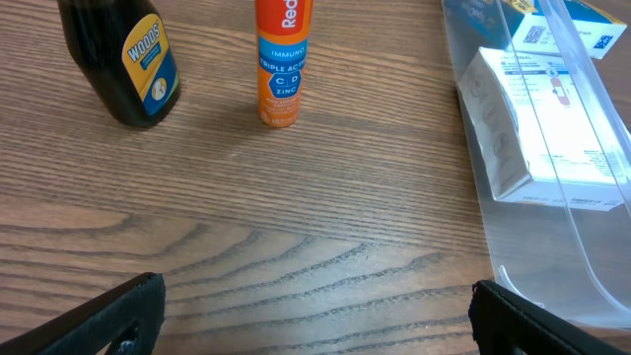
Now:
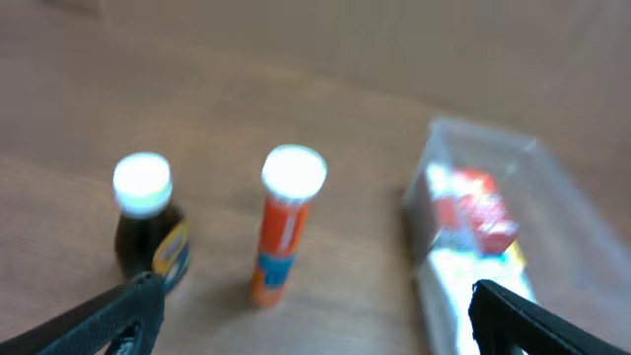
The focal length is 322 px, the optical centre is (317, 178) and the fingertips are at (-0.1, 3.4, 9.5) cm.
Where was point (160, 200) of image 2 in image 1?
out of view
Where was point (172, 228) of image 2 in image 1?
[138, 16]
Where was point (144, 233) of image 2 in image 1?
[97, 13]
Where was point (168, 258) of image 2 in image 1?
[145, 65]
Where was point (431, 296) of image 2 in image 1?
[475, 103]
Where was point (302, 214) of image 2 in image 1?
out of view
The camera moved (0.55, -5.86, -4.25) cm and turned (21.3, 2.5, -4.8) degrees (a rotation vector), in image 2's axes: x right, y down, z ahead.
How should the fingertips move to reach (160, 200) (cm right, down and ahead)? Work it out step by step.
Match in image 1: out of view, so can't triangulate
Estimated depth ≈ 18.9 cm
Right of the camera = (x - centre x) · depth / focal length = (160 - 317) · 18.9 / 322 = -9.2 cm
Down from the camera = (y - centre y) · depth / focal length = (200 - 178) · 18.9 / 322 = 1.3 cm
Offset = (right, down, depth) - fingertips = (-9.2, 1.3, 18.9) - (-0.1, 3.4, 9.5) = (-9.1, -2.1, 9.4) cm
Is that point where the fingertips would close? no
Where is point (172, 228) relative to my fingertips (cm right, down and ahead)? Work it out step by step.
Match in image 1: (138, 16)
Lens distortion: small
With the camera's turn undone = (138, 16) rotated by (-21.3, -2.5, 4.8) degrees = (149, 132)
Parallax in y = 132 - 228 = -96 px
Pixels from centre = 132 - 178 = -46 px
Depth = (focal length · move down - pixels from centre · move ahead) / parallax = (322 · (-5.86) - (-46) · (-4.25)) / (-96) = (-1886.92 - 195.5) / (-96) = -2082.42 / (-96) = 21.7 cm
Right of the camera = (x - centre x) · depth / focal length = (172 - 317) · 21.7 / 322 = -9.8 cm
Down from the camera = (y - centre y) · depth / focal length = (228 - 178) · 21.7 / 322 = 3.4 cm
Offset = (right, down, depth) - fingertips = (-9.8, 3.4, 21.7) - (-0.1, 3.4, 9.5) = (-9.7, 0.0, 12.2) cm
Is that point where the fingertips would close? no
